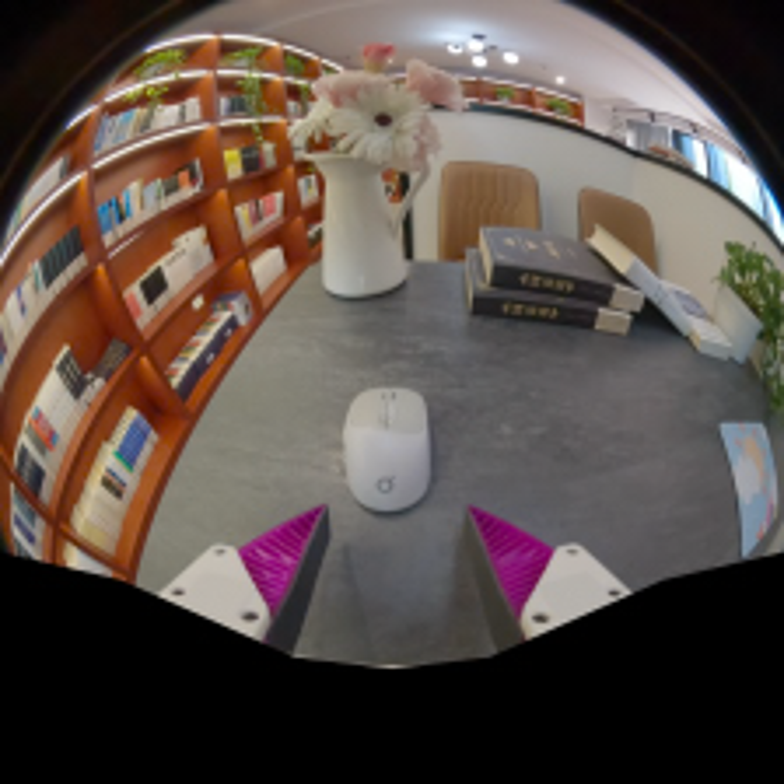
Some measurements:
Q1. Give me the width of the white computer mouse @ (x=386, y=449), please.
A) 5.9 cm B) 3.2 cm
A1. A

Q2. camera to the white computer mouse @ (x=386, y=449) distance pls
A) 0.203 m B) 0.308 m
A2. A

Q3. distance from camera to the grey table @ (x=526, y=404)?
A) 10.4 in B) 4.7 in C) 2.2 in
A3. A

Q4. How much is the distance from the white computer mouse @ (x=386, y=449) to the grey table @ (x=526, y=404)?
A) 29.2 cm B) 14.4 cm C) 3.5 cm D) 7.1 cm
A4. B

